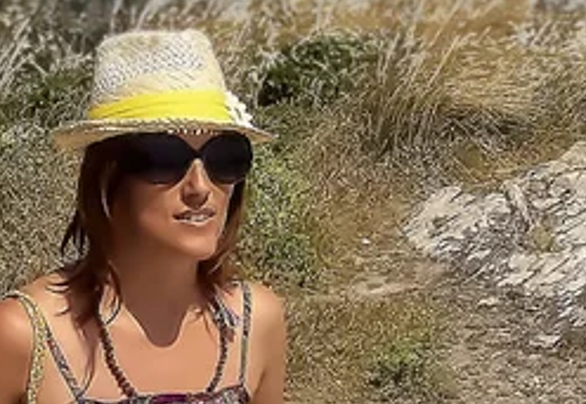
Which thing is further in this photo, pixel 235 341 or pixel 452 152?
pixel 452 152

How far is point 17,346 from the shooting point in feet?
6.01

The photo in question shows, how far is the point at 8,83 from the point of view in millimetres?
8216

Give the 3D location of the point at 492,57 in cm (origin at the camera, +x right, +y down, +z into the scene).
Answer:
(113, -82, 835)

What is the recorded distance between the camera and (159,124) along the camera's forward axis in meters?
1.88

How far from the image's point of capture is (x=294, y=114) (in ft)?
25.8

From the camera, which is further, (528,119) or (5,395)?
(528,119)

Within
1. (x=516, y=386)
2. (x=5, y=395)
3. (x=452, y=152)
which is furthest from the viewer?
(x=452, y=152)

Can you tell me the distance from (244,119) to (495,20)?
26.3ft

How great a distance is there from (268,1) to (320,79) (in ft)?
8.68

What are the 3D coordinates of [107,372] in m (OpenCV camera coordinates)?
(-0.23, 0.22, 1.90)

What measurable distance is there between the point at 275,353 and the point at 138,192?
0.32 meters

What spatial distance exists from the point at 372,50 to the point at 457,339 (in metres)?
2.81

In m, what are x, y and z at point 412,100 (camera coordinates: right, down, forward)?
(0.63, -0.53, 7.76)

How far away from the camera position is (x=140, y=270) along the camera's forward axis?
1.94 m

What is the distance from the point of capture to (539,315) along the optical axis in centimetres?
596

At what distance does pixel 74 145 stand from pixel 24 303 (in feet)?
0.75

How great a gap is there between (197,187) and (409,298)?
172 inches

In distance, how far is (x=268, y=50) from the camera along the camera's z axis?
8.74m

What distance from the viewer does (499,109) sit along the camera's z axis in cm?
772

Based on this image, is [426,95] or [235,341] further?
[426,95]

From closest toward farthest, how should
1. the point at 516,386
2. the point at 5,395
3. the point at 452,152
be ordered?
the point at 5,395
the point at 516,386
the point at 452,152

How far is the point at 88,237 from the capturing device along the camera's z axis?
77.0 inches
